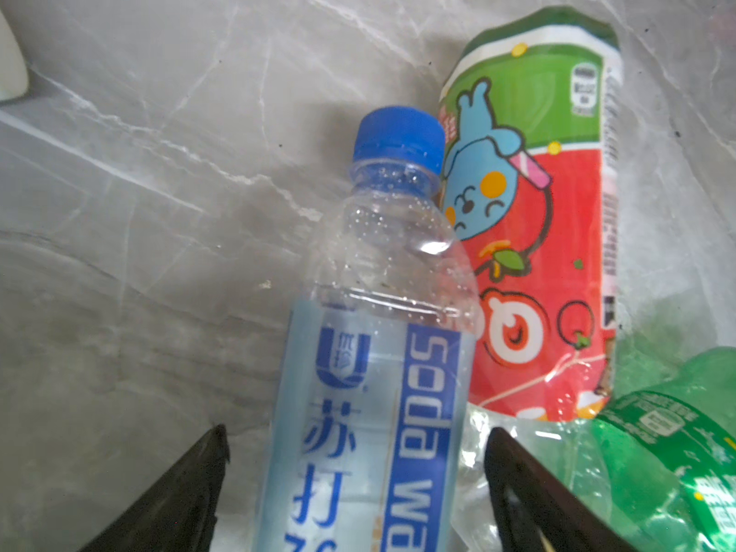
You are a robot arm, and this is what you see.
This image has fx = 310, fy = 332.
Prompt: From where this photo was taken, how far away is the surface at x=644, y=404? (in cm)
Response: 15.4 cm

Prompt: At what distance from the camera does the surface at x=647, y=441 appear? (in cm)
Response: 13.9 cm

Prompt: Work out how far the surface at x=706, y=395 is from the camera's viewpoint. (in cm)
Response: 14.9 cm

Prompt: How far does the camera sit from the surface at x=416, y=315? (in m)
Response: 0.086 m

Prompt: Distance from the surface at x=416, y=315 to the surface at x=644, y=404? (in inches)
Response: 5.7 in

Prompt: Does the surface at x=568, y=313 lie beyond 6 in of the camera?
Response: No

